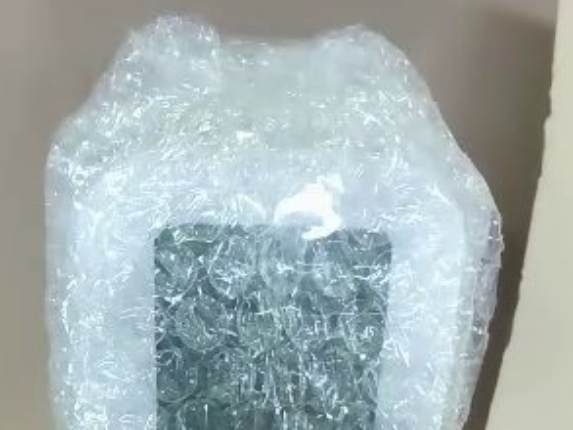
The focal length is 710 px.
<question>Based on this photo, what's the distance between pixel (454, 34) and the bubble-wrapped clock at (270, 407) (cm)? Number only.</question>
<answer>36.4</answer>
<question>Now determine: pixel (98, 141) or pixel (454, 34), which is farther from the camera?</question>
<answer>pixel (454, 34)</answer>
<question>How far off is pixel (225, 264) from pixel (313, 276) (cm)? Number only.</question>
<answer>1.3</answer>
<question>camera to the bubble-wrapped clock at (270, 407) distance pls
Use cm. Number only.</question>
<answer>11.1</answer>
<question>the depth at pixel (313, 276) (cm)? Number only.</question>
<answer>10.7</answer>
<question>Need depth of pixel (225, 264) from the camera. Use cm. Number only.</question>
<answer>10.5</answer>
